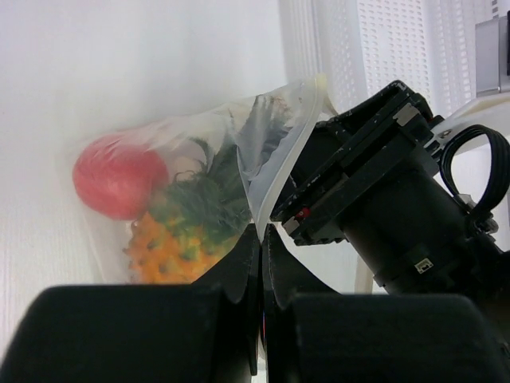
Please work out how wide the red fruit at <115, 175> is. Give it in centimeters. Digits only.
8.7
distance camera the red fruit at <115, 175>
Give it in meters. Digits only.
0.324
